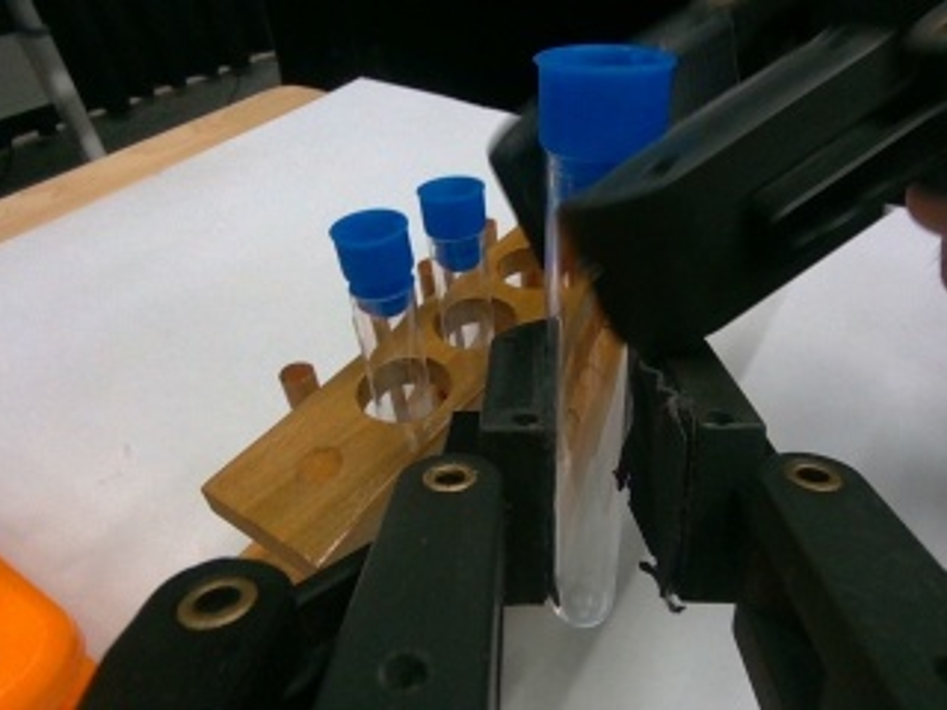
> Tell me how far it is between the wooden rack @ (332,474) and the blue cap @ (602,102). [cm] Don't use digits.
Ten centimetres
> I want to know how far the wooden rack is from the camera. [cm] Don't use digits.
Fourteen centimetres
